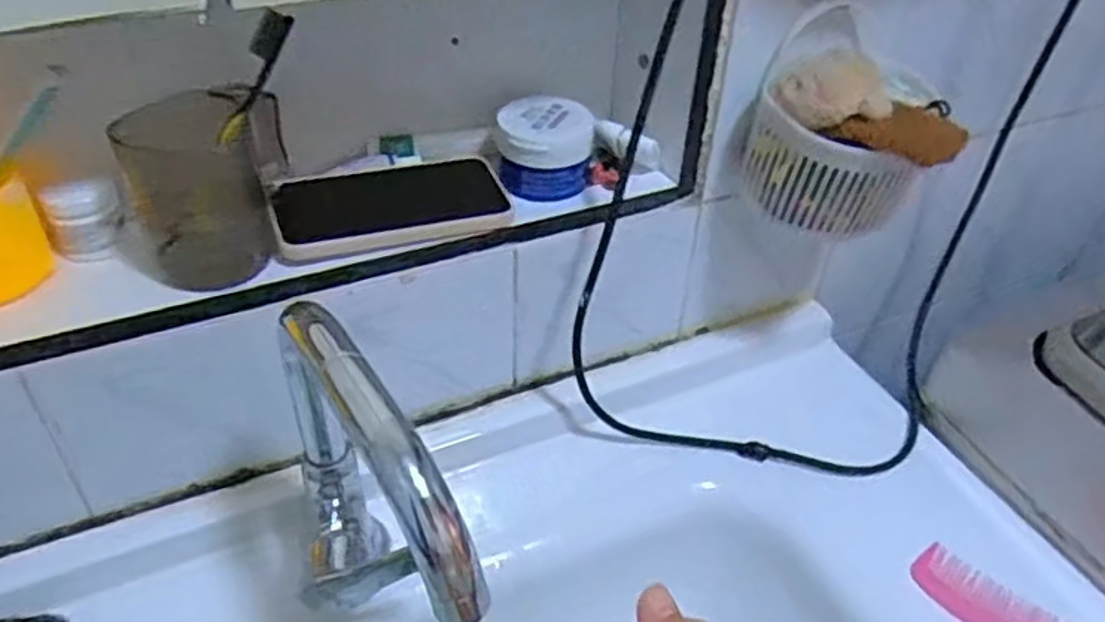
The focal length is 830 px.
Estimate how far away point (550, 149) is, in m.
0.56
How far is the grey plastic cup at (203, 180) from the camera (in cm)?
49.4
